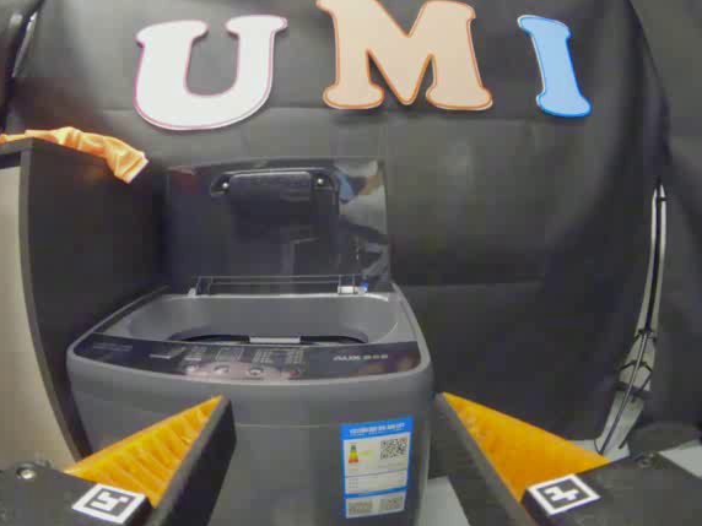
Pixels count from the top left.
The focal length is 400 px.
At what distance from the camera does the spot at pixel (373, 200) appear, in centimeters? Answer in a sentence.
The camera sees the spot at pixel (373, 200) at a depth of 60.9 cm.

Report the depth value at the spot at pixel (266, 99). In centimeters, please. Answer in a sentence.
The spot at pixel (266, 99) appears at a camera distance of 63.9 cm.

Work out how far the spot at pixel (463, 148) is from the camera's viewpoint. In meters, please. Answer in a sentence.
The spot at pixel (463, 148) is at a depth of 0.688 m.

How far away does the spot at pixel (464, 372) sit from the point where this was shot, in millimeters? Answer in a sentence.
From the viewpoint of this photo, the spot at pixel (464, 372) is 754 mm away.

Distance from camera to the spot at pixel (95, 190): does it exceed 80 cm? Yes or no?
no

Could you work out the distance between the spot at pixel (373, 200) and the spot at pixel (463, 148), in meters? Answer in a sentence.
distance from the spot at pixel (373, 200) to the spot at pixel (463, 148) is roughly 0.228 m

